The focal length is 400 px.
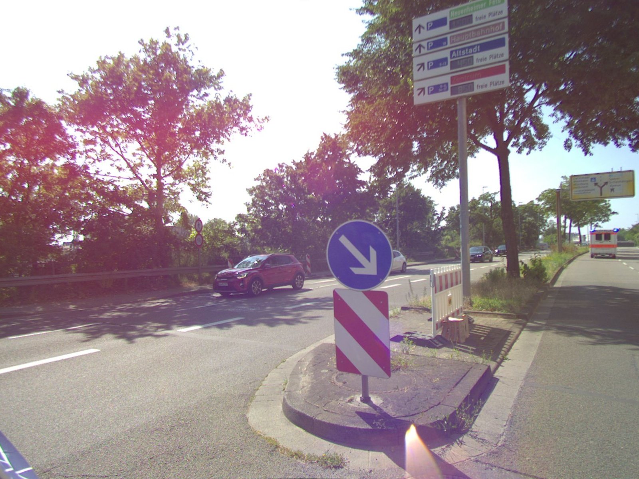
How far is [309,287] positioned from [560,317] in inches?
400

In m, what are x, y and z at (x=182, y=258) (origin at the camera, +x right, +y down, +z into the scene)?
(-7.28, 0.96, 20.94)

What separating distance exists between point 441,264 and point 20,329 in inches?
1428

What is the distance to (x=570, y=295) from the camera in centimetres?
1224

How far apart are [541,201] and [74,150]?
159ft

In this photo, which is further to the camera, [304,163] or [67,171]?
[304,163]

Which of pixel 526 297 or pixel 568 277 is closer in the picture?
pixel 526 297

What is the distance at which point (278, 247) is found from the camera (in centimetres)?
2779

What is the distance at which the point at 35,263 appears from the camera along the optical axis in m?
14.7

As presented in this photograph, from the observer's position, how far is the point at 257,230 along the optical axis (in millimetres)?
28584

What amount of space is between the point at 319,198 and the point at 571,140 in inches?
867

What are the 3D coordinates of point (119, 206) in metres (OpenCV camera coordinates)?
(-9.62, -1.56, 18.85)

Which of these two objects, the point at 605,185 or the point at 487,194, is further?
the point at 487,194

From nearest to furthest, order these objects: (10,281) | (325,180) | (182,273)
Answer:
(10,281) < (182,273) < (325,180)

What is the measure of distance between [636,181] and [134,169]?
3804cm

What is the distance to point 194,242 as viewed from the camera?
20.2 meters

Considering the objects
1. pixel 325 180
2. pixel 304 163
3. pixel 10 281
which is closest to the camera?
pixel 10 281

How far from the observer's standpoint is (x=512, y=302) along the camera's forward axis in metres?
9.26

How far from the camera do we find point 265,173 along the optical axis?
30521mm

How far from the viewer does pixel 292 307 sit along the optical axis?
1136cm

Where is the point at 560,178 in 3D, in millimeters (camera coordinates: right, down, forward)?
(28765, -7081, 48440)

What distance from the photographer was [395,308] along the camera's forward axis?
10.3 m

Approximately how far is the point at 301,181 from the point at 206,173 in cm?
910
